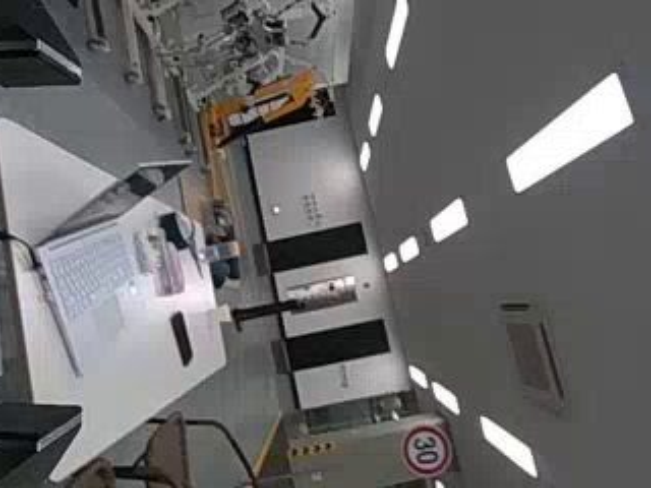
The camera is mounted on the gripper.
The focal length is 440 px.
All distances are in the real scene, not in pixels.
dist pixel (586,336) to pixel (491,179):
1.43 metres.
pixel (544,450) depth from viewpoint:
3.77 metres.
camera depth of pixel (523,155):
3.15 metres.
